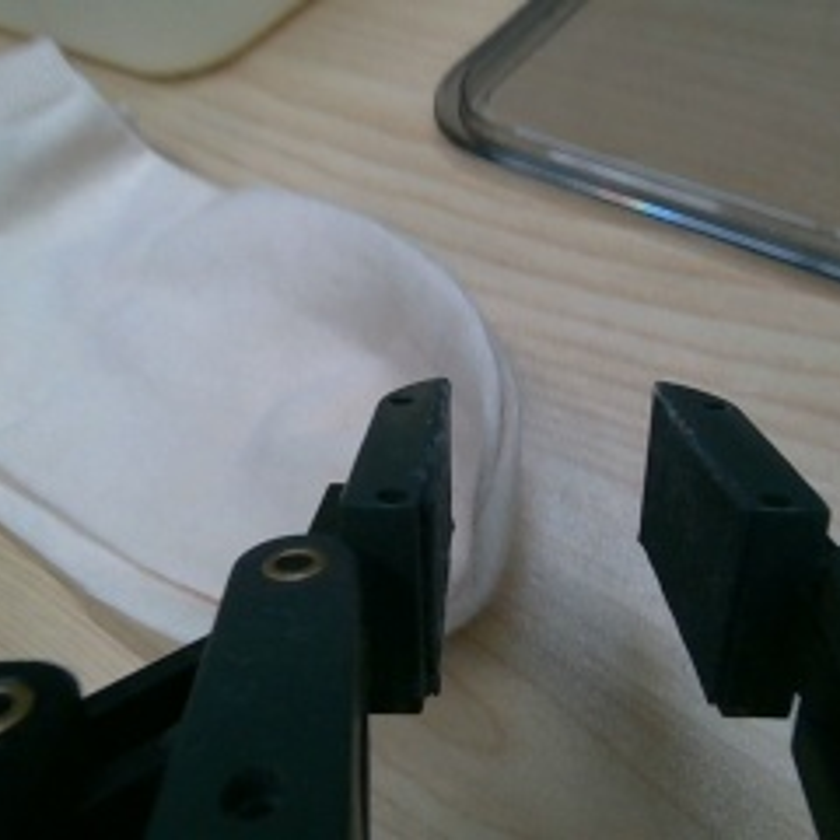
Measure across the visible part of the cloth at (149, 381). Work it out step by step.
Actual size ≈ 8.2 cm
Edges: (47, 557), (260, 191)
Size in pixels = √((260 - 47)² + (557 - 191)²) = 423 px
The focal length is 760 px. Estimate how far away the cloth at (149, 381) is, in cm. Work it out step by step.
Distance = focal length · actual size / size in pixels = 760 · 8.2 / 423 = 14.7 cm
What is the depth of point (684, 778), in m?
0.11
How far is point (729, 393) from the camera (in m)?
0.14
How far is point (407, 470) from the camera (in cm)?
7.3
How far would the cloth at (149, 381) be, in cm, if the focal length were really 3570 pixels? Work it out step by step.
Distance = focal length · actual size / size in pixels = 3570 · 8.2 / 423 = 69.2 cm
